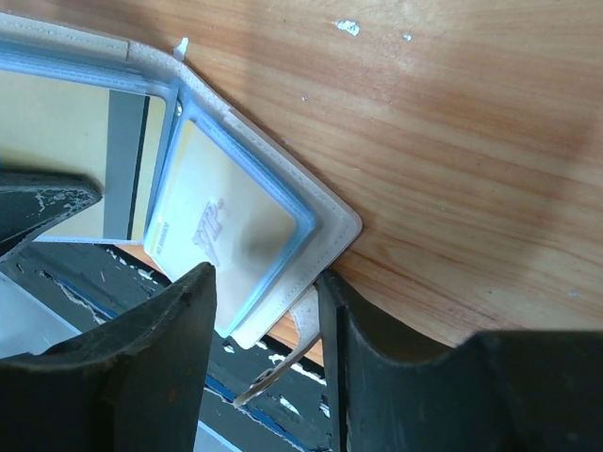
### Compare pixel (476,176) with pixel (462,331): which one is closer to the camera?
pixel (476,176)

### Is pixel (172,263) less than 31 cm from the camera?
yes

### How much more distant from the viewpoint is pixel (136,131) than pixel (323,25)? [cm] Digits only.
3.8

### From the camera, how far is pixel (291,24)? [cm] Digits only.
11.1

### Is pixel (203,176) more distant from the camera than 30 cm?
no

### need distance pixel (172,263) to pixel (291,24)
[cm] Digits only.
11.7

